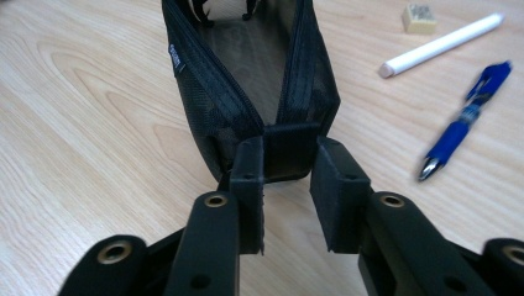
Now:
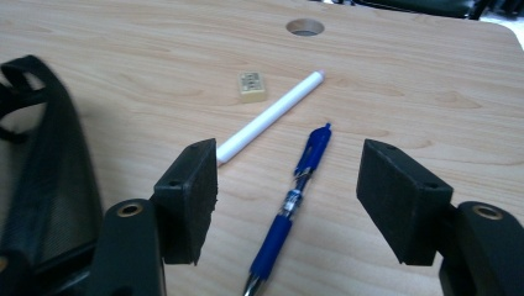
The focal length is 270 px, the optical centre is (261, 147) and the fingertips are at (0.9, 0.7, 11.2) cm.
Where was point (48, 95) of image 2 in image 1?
out of view
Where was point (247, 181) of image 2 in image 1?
[415, 95]
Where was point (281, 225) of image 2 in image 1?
[459, 130]
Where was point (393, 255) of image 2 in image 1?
out of view
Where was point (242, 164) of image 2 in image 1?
[409, 81]
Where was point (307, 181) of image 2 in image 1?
[483, 104]
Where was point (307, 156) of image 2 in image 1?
[484, 84]
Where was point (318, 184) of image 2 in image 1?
[489, 111]
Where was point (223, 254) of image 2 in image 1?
[395, 142]
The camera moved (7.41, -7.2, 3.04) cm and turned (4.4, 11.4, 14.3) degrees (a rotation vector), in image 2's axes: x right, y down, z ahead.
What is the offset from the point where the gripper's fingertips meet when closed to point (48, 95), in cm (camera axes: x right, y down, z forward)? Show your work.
In image 1: out of view, so can't triangulate
Estimated depth ≈ 17.0 cm
Right of the camera ≈ -13.6 cm
Down from the camera ≈ -3.3 cm
Offset = (right, down, depth) - fingertips = (-13.6, -3.3, 17.0) - (0.9, 0.7, 11.2) = (-14.5, -4.0, 5.8) cm
Between the fingers? no
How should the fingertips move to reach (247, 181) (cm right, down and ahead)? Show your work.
In image 1: (415, 95)
Lens distortion: small
With the camera's turn undone = (415, 95) rotated by (-4.4, -11.4, -14.3) degrees = (336, 93)
Parallax in x = 336 - 247 = 89 px
Pixels from centre = 336 - 261 = 75 px
Depth = (focal length · move right - pixels from centre · move ahead) / parallax = (270 · 7.41 - 75 · 3.04) / 89 = (2000.7 - 228) / 89 = 1772.7 / 89 = 19.9 cm
Right of the camera = (x - centre x) · depth / focal length = (247 - 261) · 19.9 / 270 = -1.0 cm
Down from the camera = (y - centre y) · depth / focal length = (181 - 147) · 19.9 / 270 = 2.5 cm
Offset = (right, down, depth) - fingertips = (-1.0, 2.5, 19.9) - (0.9, 0.7, 11.2) = (-1.9, 1.8, 8.7) cm
Between the fingers? no
